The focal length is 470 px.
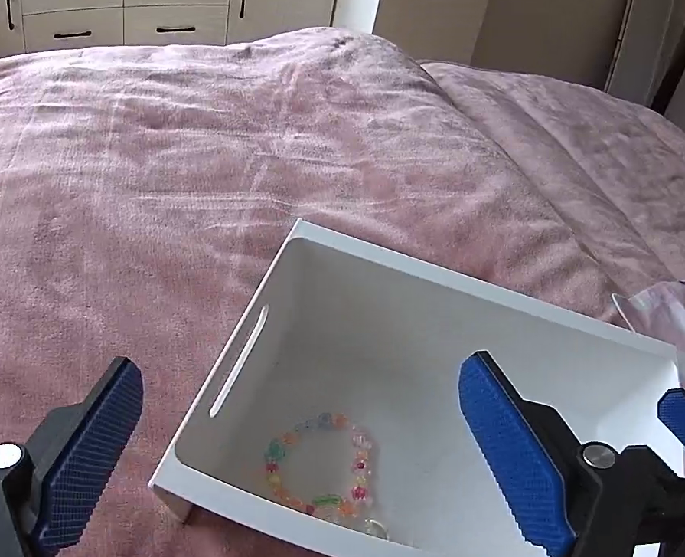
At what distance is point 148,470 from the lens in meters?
0.27

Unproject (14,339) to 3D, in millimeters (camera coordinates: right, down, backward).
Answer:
(-240, 51, -286)

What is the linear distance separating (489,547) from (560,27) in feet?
6.10

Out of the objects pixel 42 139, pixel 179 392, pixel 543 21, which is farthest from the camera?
pixel 543 21

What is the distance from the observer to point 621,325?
37.4 cm

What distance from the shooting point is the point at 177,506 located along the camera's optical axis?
0.23m

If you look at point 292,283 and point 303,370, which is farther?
point 303,370

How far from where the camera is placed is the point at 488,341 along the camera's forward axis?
1.003 ft

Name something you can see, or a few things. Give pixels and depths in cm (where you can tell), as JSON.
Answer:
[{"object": "white tray", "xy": [249, 352]}, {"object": "pastel bead bracelet", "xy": [323, 467]}, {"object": "pink bed", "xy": [78, 184], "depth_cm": 39.2}, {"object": "clear charm", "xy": [373, 527]}]

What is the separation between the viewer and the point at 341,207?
0.45m

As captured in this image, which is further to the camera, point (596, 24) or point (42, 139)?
point (596, 24)

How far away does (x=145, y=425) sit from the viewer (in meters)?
0.28

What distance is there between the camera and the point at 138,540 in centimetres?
23.3

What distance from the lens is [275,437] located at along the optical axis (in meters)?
0.30

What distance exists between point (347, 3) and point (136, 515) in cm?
153.7

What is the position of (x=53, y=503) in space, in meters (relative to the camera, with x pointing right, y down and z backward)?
(-0.049, 0.041, -0.064)

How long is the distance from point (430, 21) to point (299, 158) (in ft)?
3.49

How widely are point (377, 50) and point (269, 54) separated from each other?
0.528 ft
